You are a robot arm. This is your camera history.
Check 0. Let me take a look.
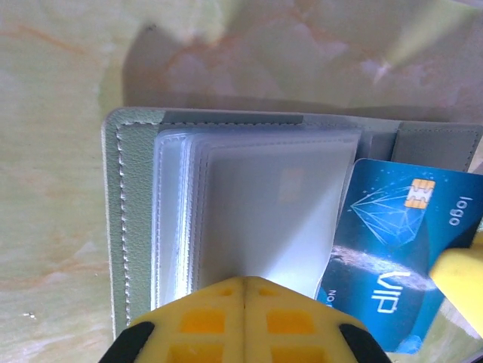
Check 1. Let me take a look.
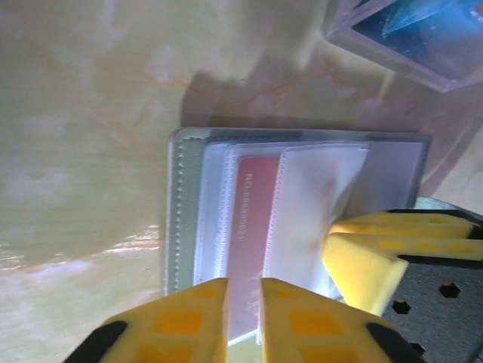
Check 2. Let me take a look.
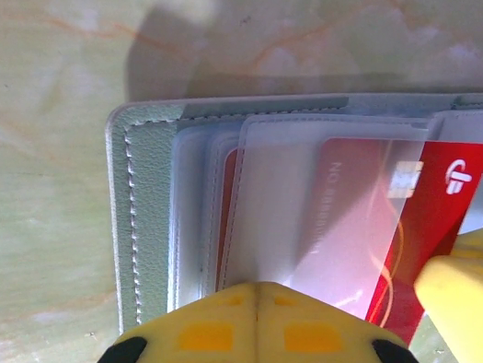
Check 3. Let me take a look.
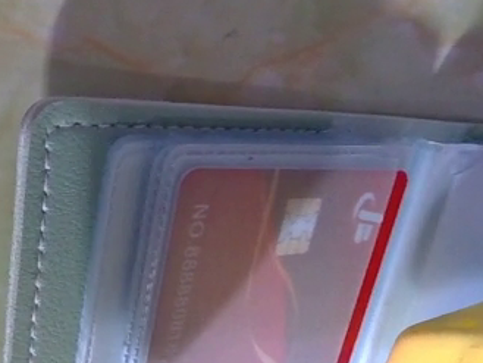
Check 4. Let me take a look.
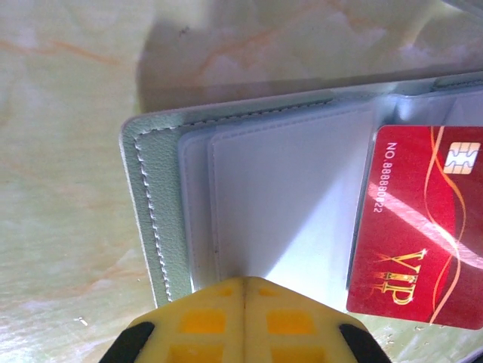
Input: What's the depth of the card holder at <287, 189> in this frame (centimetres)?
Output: 8.8 centimetres, roughly.
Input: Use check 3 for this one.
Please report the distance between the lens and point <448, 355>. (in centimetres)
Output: The camera is 12.3 centimetres from point <448, 355>.
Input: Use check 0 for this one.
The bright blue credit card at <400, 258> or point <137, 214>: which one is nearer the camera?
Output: Pretty sure it's point <137, 214>.
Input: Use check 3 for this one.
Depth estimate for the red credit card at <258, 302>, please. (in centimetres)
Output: Maybe 11.6 centimetres.
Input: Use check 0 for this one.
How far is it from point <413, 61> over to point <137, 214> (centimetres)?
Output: Around 11.2 centimetres, point to point.
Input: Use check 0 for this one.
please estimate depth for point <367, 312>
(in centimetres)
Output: 12.2 centimetres or so.
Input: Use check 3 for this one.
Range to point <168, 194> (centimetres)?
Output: Maybe 9.6 centimetres.
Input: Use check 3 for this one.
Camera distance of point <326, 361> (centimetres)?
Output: Estimated at 13.9 centimetres.
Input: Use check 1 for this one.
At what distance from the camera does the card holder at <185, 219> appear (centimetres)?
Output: About 11.3 centimetres from the camera.
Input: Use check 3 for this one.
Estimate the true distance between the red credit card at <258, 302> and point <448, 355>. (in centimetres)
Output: About 4.1 centimetres, straight-line.
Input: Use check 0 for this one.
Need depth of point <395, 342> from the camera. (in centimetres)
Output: About 12.6 centimetres from the camera.
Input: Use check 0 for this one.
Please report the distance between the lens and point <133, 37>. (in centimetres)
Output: It's 6.7 centimetres away.
